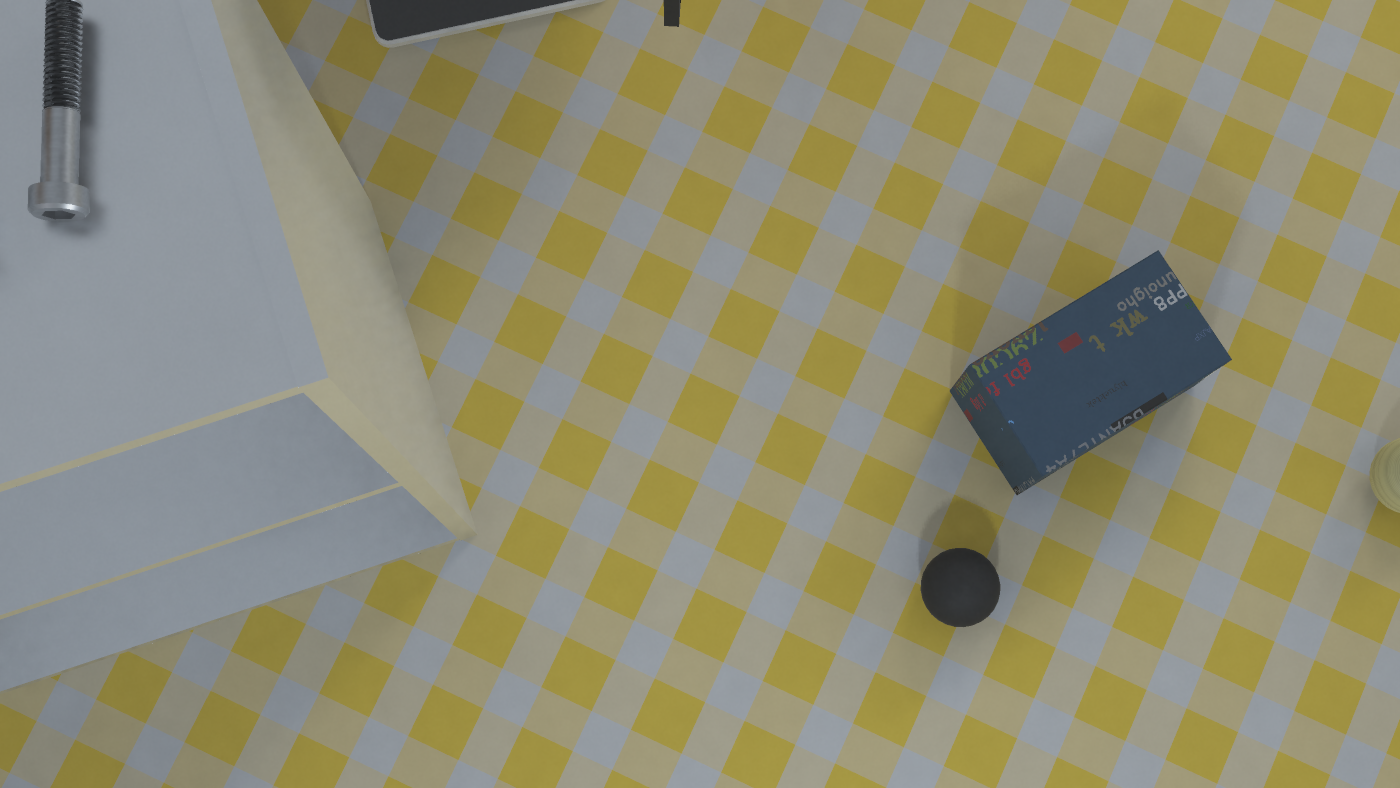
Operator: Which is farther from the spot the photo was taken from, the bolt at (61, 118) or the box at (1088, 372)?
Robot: box
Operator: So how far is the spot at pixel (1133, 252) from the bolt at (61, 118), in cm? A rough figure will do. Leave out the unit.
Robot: 66
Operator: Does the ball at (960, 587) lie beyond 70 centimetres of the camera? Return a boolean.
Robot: true
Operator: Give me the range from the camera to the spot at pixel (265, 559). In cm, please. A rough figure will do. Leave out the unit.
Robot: 103
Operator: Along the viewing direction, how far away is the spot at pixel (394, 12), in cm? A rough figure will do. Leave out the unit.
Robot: 109
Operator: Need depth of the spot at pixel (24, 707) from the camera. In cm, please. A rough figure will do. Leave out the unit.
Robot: 102
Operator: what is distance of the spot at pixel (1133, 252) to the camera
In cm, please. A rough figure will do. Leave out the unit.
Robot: 108
